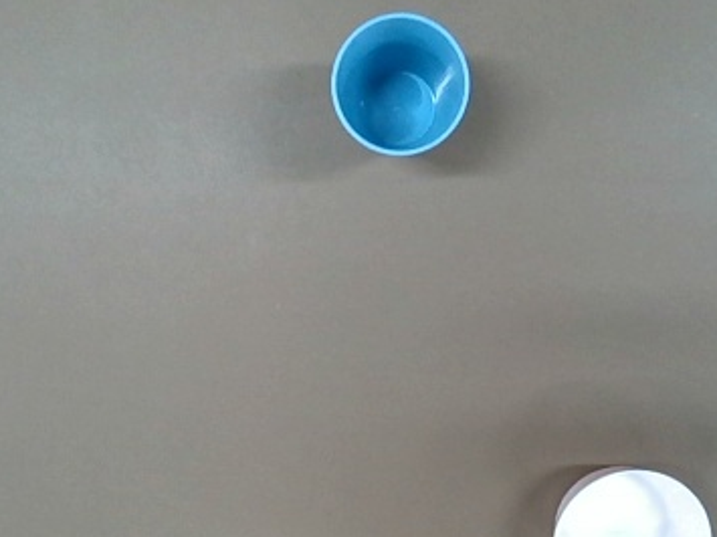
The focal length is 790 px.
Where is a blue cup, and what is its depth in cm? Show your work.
Pixel: (400, 73)
Edge pixels: (332, 83), (469, 83)
Size in pixels = 469 - 332 = 137 px
Physical size: about 8.9 cm
Distance = focal length * physical size / size in pixels = 790 * 8.9 / 137 = 51.3 cm
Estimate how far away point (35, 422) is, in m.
0.613
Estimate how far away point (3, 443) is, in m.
0.616
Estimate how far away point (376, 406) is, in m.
0.607
